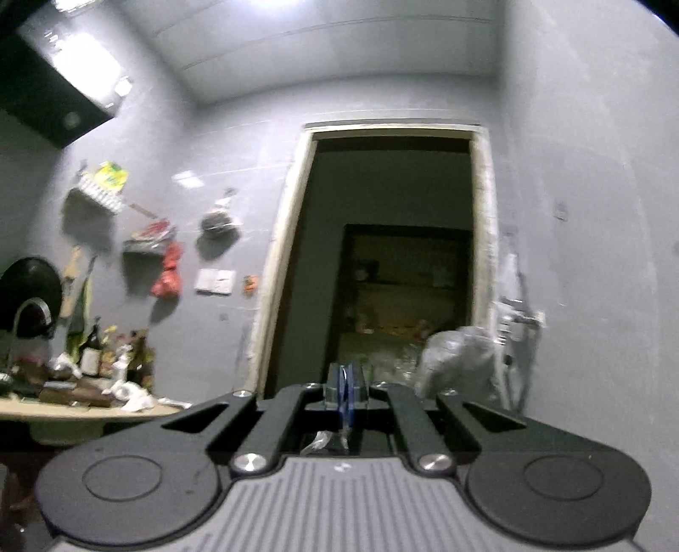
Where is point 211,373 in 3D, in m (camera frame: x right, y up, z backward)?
(-0.478, -0.290, -1.042)

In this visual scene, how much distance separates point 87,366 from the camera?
954mm

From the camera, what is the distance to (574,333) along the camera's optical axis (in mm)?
489

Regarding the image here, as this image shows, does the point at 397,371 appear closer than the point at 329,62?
No

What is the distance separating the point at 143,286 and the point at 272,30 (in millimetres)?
1323

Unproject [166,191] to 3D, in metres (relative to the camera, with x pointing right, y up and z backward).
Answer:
(-0.894, 0.507, -1.346)

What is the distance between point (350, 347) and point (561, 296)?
174.1 cm

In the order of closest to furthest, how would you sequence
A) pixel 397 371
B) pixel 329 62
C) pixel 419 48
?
pixel 419 48
pixel 329 62
pixel 397 371

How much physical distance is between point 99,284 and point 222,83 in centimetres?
121.8

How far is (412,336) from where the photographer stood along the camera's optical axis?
2.139m

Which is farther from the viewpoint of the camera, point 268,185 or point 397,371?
point 397,371

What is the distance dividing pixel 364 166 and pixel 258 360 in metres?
1.682

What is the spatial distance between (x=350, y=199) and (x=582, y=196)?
2.084m

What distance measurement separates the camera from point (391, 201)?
235.9 centimetres

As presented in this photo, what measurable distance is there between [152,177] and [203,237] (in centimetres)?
50.4

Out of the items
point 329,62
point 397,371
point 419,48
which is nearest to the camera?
point 419,48

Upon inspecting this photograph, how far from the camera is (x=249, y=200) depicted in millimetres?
1208

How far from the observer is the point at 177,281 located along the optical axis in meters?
1.165

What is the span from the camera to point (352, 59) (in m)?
1.198

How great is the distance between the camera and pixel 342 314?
226.4 cm

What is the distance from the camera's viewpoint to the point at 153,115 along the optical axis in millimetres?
1190

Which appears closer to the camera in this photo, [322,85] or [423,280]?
[322,85]

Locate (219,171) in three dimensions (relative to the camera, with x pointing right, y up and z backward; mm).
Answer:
(-575, 559, -1298)
